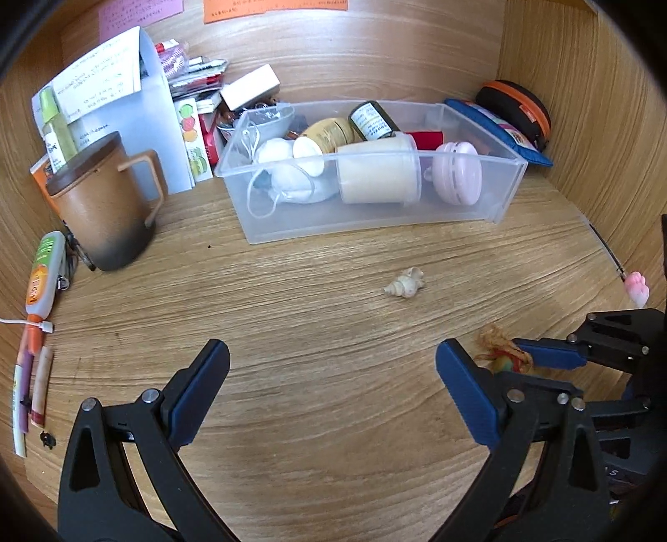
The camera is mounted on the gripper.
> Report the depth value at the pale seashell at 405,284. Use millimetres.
Looks like 161 millimeters.
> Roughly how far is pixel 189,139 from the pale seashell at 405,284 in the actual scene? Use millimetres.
approx 278 millimeters
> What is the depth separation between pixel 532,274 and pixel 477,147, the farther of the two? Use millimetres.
Pixel 477,147 sits 42 millimeters further back.
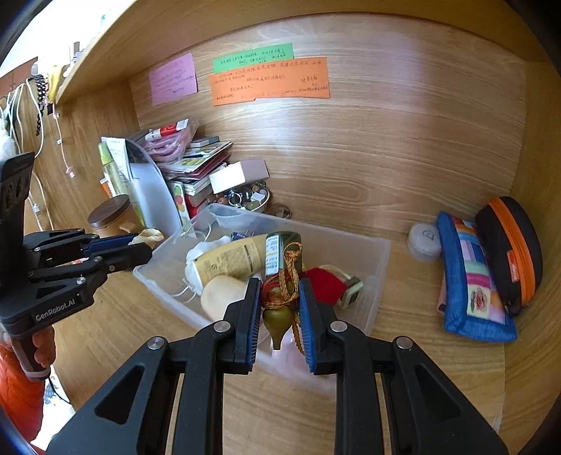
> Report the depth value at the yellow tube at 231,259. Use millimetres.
Looks like 245 millimeters.
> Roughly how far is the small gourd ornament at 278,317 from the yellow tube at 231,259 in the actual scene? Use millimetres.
approx 151 millimeters
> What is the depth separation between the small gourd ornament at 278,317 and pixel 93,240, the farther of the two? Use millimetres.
Pixel 93,240 sits 33 millimeters further back.
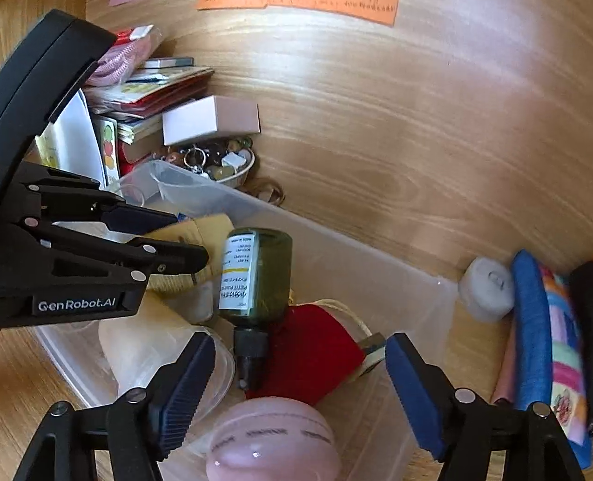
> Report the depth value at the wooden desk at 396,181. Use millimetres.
Looks like 262 millimeters.
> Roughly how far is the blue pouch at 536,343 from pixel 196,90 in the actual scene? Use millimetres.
approx 395 millimeters
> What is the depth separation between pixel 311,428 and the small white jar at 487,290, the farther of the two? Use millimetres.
The small white jar at 487,290 sits 125 millimeters further back.
